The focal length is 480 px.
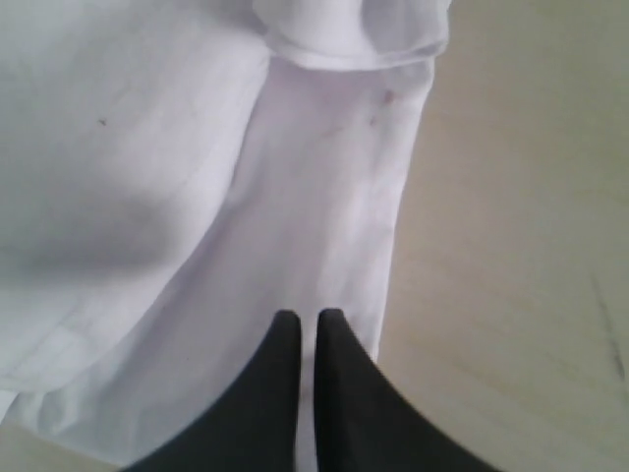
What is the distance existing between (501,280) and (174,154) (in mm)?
119

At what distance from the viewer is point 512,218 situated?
169 millimetres

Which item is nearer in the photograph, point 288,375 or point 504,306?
point 288,375

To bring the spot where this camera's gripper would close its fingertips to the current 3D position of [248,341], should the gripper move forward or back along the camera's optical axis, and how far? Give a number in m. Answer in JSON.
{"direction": "forward", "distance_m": 0.047}

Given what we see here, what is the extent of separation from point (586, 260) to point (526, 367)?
0.04 metres

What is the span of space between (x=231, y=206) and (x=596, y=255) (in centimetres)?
12.6

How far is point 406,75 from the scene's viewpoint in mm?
169

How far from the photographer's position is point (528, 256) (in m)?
0.17

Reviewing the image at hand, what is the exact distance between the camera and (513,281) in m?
0.17

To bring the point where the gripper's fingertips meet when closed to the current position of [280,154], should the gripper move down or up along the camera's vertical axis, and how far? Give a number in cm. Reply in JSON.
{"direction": "up", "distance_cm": 5.4}

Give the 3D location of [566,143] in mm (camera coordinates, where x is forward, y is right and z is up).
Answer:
(169, 87, 25)

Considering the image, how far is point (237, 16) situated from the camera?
163 millimetres

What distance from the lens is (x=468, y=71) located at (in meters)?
0.17

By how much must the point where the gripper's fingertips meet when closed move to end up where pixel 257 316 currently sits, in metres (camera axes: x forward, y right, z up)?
(0.048, -0.019, -0.003)

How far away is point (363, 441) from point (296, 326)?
0.134ft

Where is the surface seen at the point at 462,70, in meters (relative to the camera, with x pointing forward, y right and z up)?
(0.173, 0.053, 0.052)

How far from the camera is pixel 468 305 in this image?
0.554 feet

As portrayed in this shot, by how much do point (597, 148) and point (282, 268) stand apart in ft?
0.38

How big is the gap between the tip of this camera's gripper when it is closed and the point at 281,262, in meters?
0.05

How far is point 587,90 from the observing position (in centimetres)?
16.9

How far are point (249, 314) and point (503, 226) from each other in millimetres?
94

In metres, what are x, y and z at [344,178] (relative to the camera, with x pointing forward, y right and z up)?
(0.170, 0.011, 0.013)

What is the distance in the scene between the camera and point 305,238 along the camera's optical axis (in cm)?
17.0

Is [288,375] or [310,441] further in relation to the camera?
[310,441]
